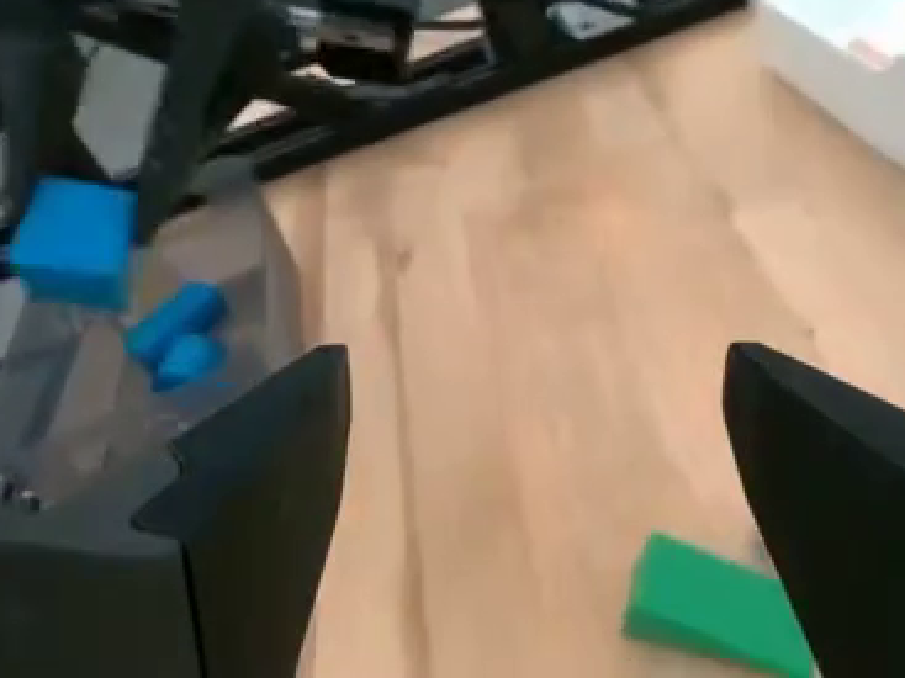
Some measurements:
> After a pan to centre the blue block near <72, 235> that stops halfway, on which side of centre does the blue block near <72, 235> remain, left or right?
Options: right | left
left
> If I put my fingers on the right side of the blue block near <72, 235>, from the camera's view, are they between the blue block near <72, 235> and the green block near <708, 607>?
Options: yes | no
yes
